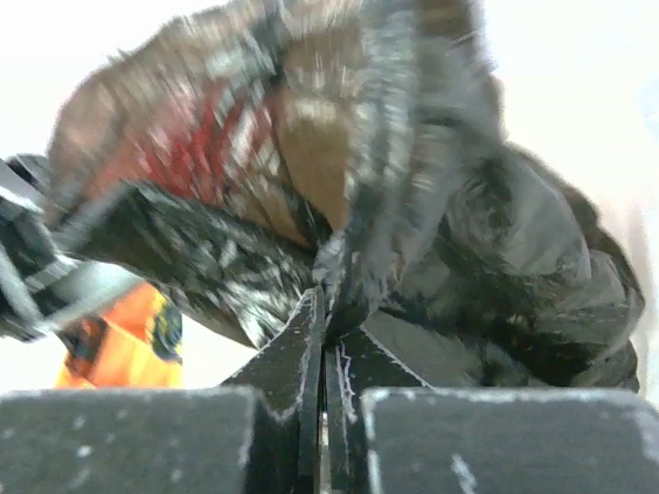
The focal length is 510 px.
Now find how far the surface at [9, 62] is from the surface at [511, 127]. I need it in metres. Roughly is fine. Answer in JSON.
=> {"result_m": 0.74}
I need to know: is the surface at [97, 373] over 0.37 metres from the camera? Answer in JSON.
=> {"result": true}
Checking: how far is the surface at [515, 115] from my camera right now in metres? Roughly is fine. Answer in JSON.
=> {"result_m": 0.50}
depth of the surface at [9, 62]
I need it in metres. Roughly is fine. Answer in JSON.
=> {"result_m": 0.76}
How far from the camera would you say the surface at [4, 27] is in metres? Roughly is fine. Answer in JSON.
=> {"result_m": 0.75}
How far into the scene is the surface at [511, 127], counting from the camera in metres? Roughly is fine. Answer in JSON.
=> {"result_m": 0.50}
